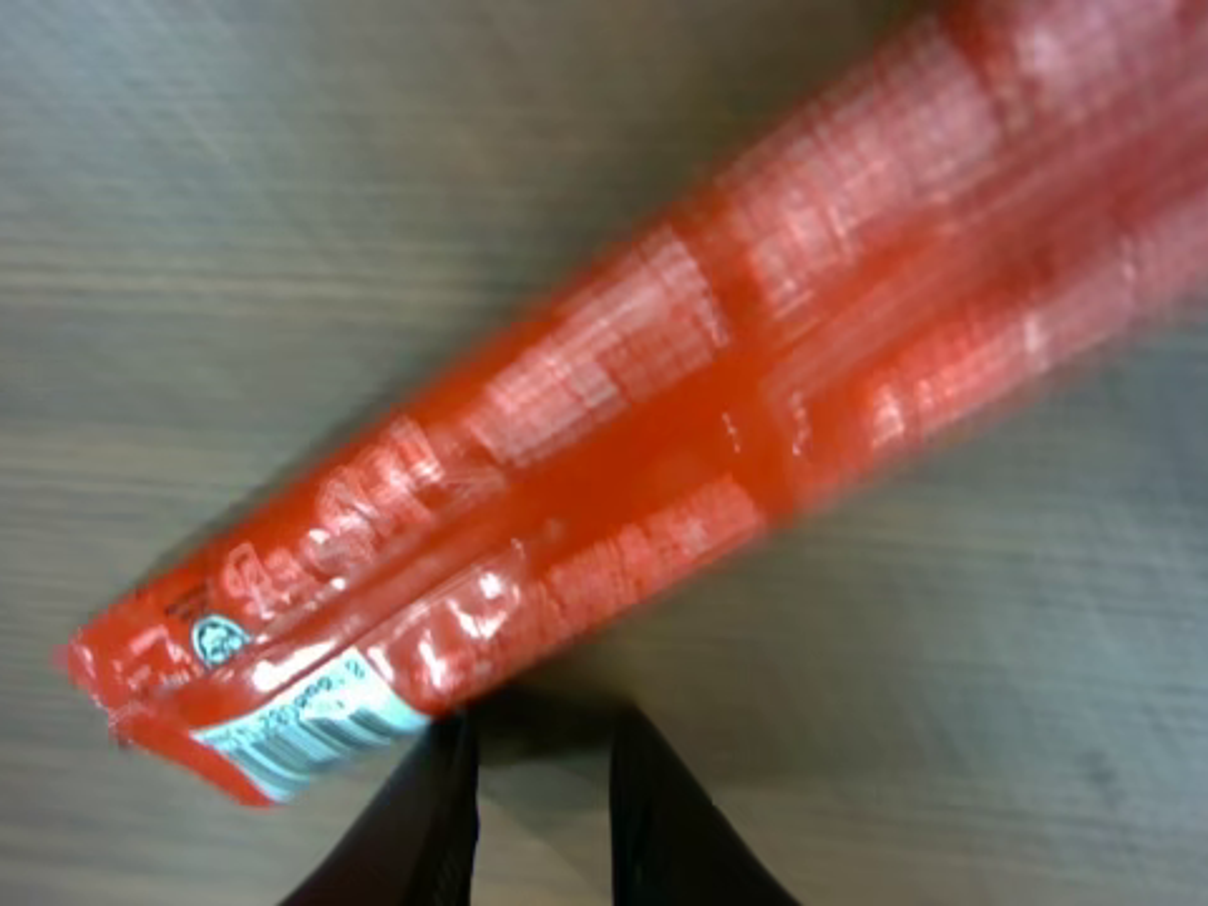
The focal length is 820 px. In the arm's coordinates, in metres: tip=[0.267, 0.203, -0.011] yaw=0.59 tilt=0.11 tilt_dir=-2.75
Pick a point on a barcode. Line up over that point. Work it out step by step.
Barcode: pixel (341, 715)
Where the gripper would land: (543, 739)
Gap right in the picture ≈ -0.020 m
Gap up in the picture ≈ 0.011 m
Picture right, in the arm's axes = (cos(yaw), sin(yaw)) = (cos(0.59), sin(0.59)) = (0.831, 0.556)
Picture up, in the arm's axes = (-sin(yaw), cos(yaw)) = (-0.556, 0.831)
Move = gap right × picture right + gap up × picture up = -0.020 × (0.831, 0.556) + 0.011 × (-0.556, 0.831) = (-0.023, -0.002) m
New position = tip + move = (0.267, 0.203) + (-0.023, -0.002) = (0.244, 0.201) m
Distance to move = √((-0.023)² + (-0.002)²) = 0.023 m
Lined up before moving (within 0.02 m)? 0.023 ≥ 0.02, so no
